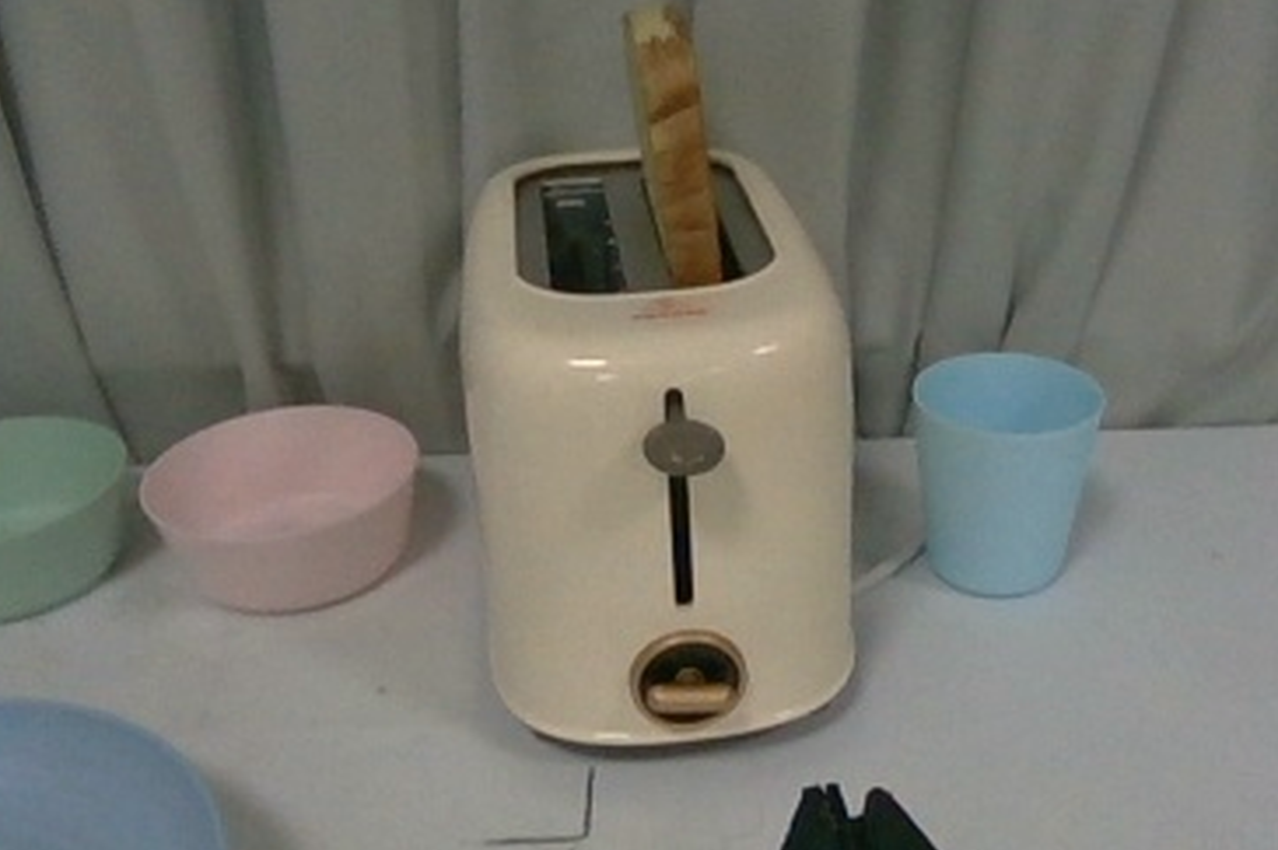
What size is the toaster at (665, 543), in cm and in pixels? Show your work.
Actual size ≈ 20.0 cm
Endpoints: (648, 209), (676, 744)
Size in pixels = sqrt((676 - 648)^2 + (744 - 209)^2) = 536 px
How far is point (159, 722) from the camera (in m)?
0.529
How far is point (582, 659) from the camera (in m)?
0.465
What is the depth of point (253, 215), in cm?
61.7
